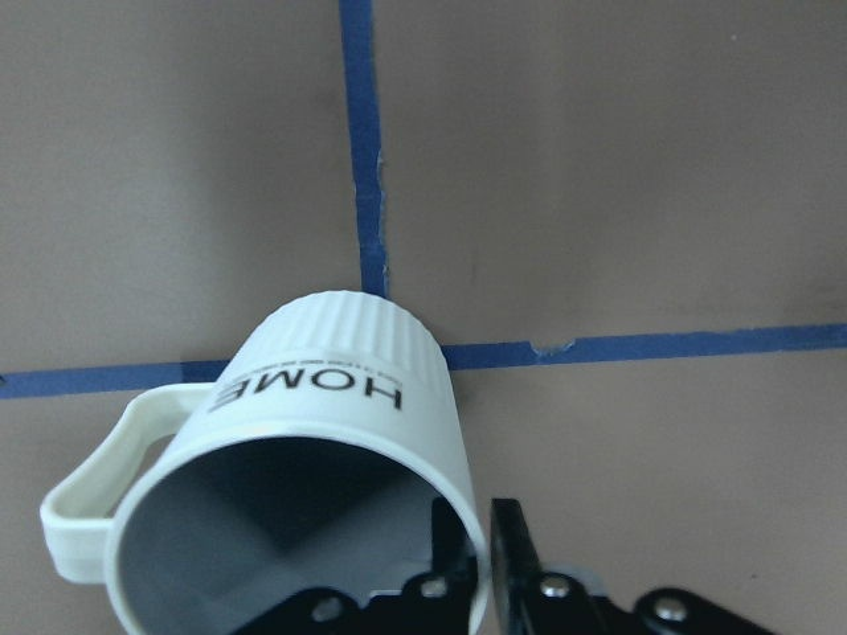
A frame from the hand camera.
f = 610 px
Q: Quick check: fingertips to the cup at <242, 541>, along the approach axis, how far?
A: Roughly 1.3 centimeters
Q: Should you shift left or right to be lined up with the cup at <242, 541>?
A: Left
